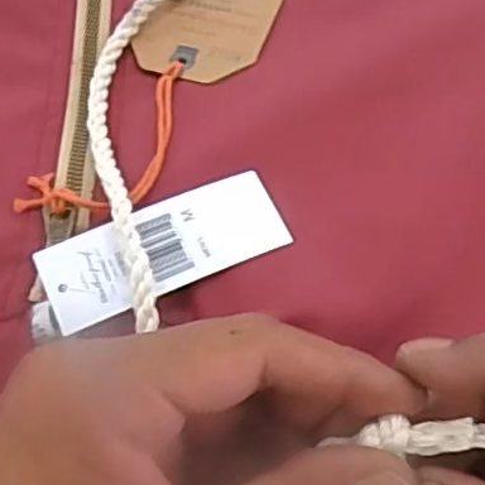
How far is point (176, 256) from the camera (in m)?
0.241
